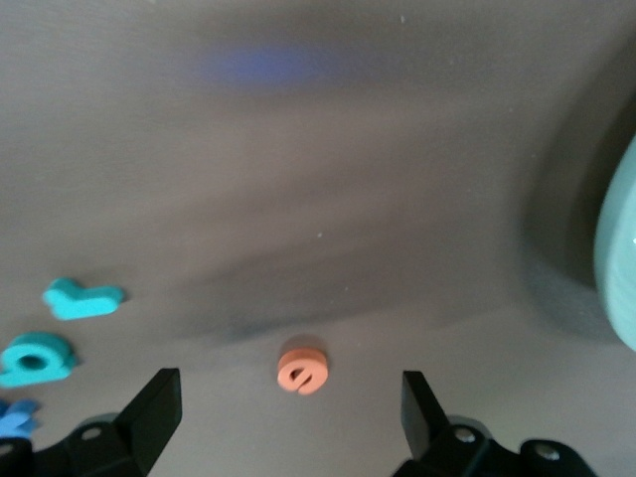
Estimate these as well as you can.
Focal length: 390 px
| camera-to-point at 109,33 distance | 4.6 inches |
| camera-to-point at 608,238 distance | 5.7 inches |
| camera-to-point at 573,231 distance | 6.8 inches |
